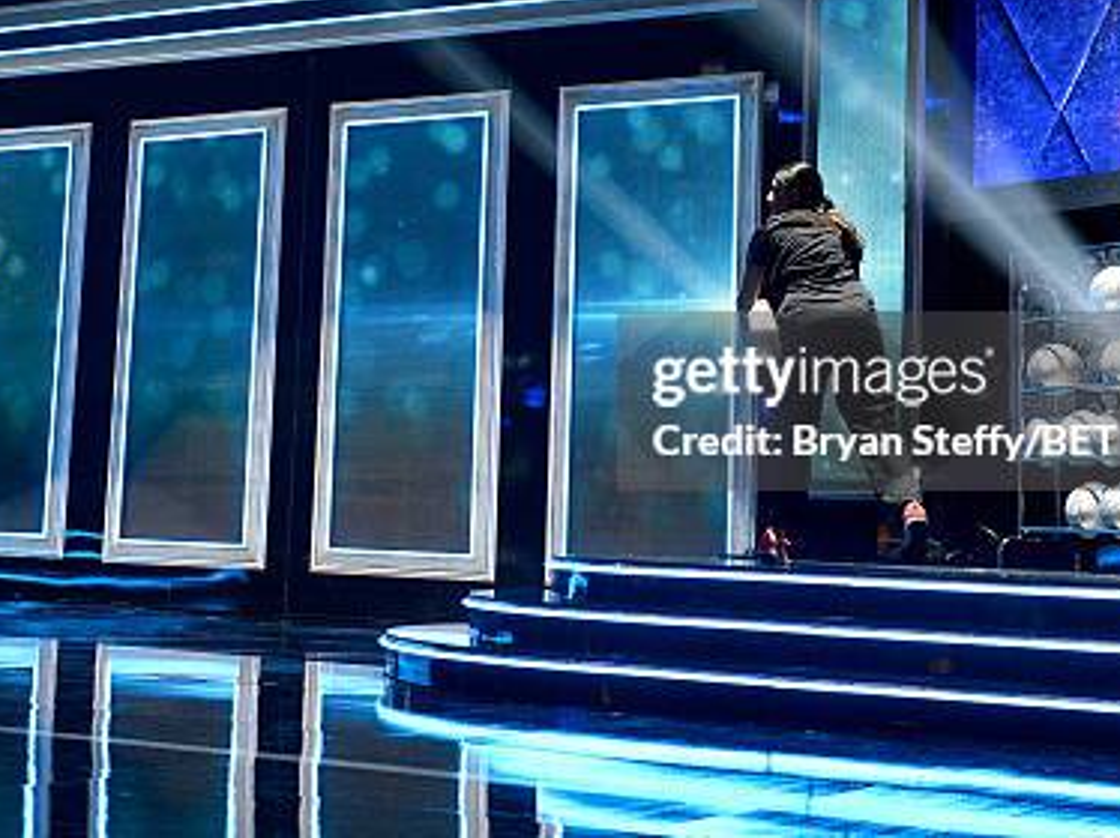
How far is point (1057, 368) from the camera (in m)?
7.203
